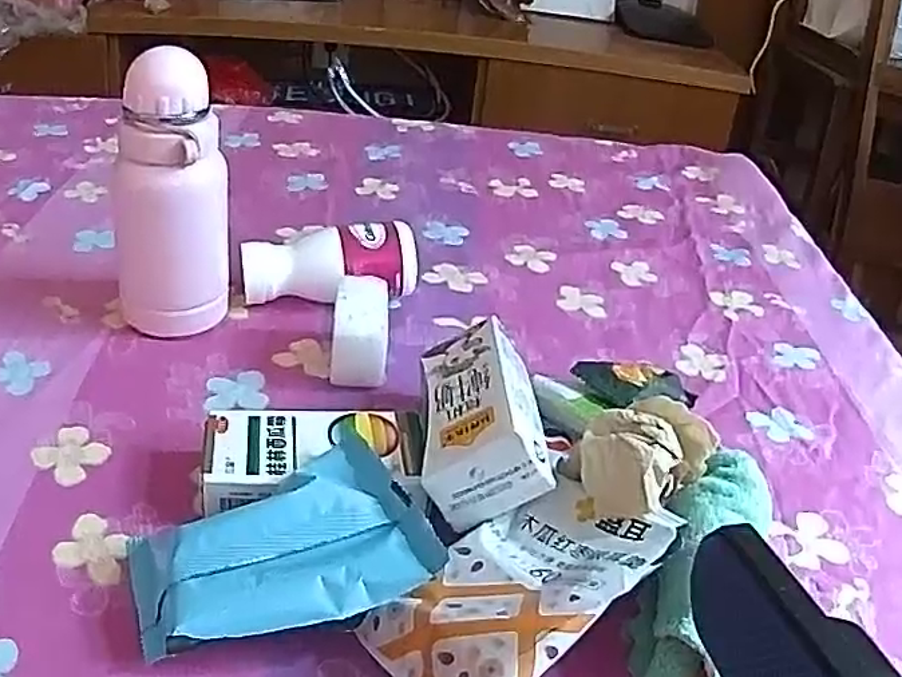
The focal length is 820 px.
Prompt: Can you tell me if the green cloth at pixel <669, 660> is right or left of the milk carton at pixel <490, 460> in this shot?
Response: Right

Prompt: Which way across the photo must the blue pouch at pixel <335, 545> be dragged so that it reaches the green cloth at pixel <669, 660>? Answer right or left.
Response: Right

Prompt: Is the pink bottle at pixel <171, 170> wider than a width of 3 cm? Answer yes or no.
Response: Yes

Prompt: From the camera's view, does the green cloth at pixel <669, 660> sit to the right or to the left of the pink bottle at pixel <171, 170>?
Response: Right

